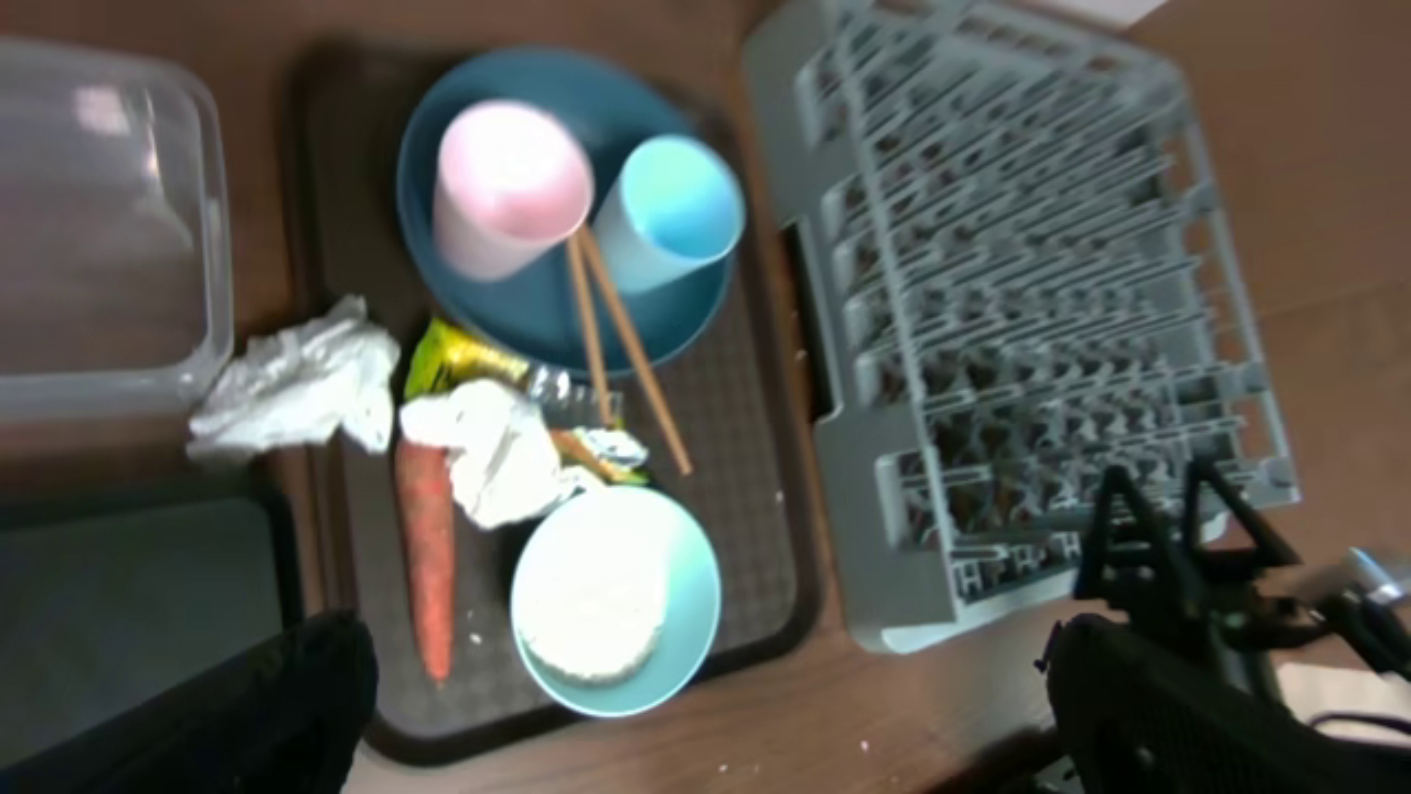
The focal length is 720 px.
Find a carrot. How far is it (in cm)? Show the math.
Pixel: (424, 477)
Edges: (418, 446), (447, 678)
Apparent size = √((447 − 418)² + (678 − 446)²) = 234 px
True size ≈ 11.9 cm
Depth = focal length × true size ÷ apparent size = 720 × 11.9 ÷ 234 = 36.6 cm
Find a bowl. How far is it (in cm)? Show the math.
Pixel: (664, 532)
Edges: (615, 488), (615, 715)
Apparent size = 715 − 488 = 227 px
True size ≈ 12.0 cm
Depth = focal length × true size ÷ apparent size = 720 × 12.0 ÷ 227 = 38.1 cm
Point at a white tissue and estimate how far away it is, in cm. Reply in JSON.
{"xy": [300, 389], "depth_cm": 33.3}
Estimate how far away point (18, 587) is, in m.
0.302
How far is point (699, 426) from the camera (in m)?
0.480
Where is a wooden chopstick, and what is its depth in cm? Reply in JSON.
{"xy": [669, 433], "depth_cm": 39.4}
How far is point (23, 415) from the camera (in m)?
0.310
